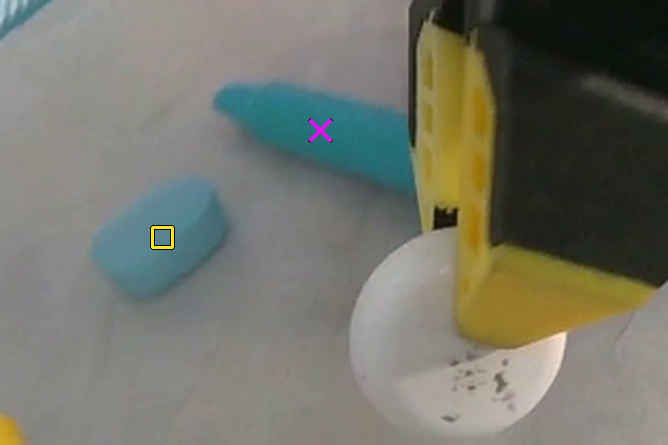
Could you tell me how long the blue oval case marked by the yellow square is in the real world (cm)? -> The actual length of the blue oval case marked by the yellow square is close to 5.8 centimeters.
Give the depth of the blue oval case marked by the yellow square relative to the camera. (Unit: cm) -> Along the camera's viewing axis, the blue oval case marked by the yellow square is 36.1 centimeters out.
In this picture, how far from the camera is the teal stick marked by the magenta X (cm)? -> The camera sees the teal stick marked by the magenta X at a depth of 38.1 centimeters.
